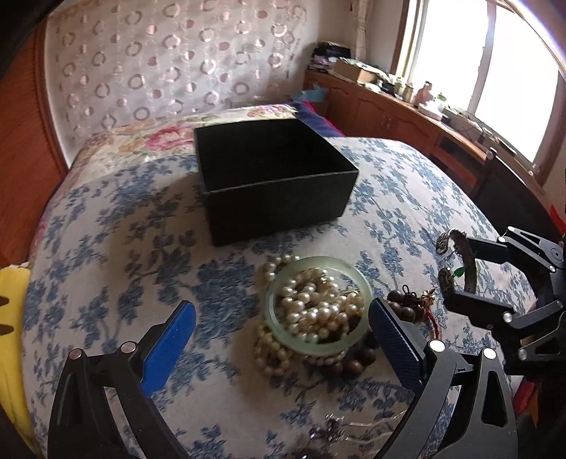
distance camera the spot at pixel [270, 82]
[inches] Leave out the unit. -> 66
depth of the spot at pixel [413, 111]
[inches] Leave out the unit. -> 39
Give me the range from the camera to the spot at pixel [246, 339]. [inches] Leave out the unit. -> 5
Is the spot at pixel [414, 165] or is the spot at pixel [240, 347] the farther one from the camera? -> spot at pixel [414, 165]
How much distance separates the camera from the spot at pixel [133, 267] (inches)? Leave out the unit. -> 6
